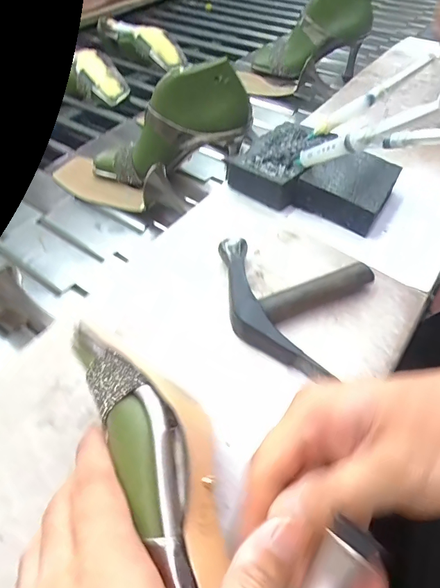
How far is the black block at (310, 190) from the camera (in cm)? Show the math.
Opposite edges: (227, 160), (374, 221)
True size across the line of sight ≈ 18.1 cm
Size in the image = √((374 − 227)² + (221 − 160)²) = 159 px
Focal length ≈ 410 px
Depth = focal length × true size / size in the image = 410 × 18.1 / 159 = 46.7 cm
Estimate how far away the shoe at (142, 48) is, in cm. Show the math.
Opposite edges: (97, 30), (186, 58)
True size across the line of sight ≈ 20.2 cm
Size in the image = √((186 − 97)² + (58 − 30)²) = 93 px
Depth = focal length × true size / size in the image = 410 × 20.2 / 93 = 89.1 cm
